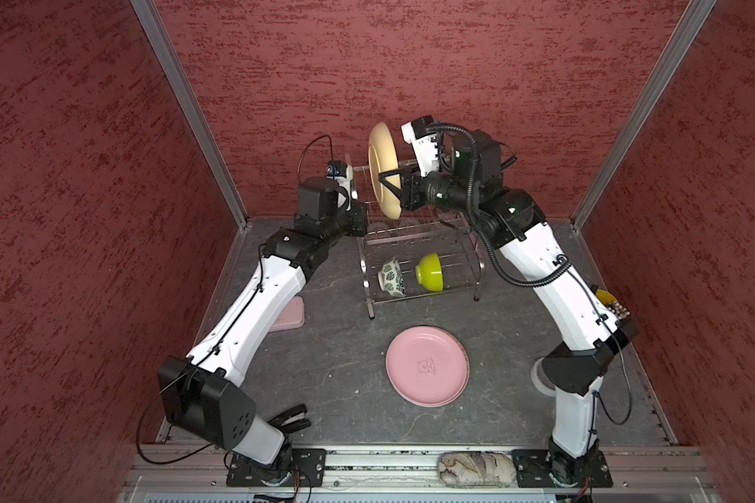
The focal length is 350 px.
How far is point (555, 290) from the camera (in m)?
0.485
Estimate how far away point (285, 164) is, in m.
1.088
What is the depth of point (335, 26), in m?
0.788
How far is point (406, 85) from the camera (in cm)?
89.1
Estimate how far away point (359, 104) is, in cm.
93.5
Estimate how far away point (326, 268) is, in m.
1.102
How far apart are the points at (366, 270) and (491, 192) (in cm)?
46.7
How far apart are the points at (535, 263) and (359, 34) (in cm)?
66.2
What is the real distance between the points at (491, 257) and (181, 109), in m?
0.904
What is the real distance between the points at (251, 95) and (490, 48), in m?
0.612
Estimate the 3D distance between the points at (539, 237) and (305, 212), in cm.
36.0
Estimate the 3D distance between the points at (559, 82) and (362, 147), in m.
0.547
